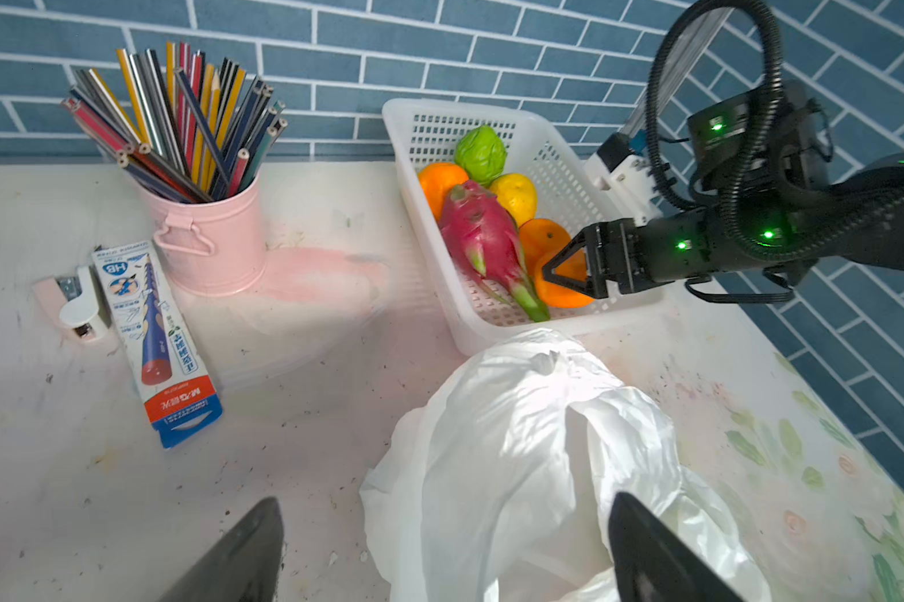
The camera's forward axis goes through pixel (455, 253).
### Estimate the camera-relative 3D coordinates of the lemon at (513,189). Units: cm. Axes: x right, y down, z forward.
(9.3, -12.3, 51.3)

